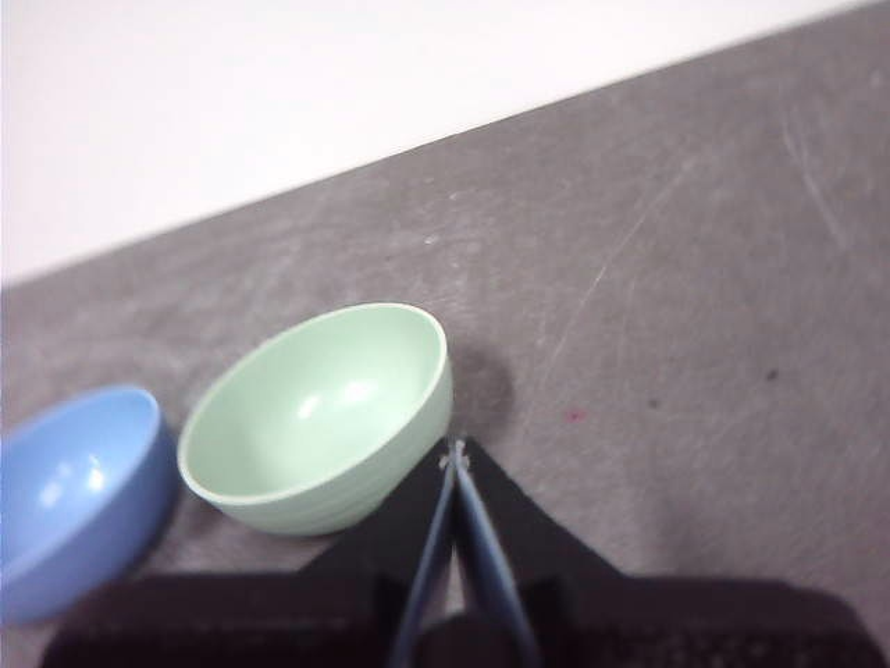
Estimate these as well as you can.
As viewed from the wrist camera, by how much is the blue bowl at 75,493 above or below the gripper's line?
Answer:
157 millimetres down
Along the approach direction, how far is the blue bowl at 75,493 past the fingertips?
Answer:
205 millimetres
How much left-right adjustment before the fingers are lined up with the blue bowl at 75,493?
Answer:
230 millimetres left
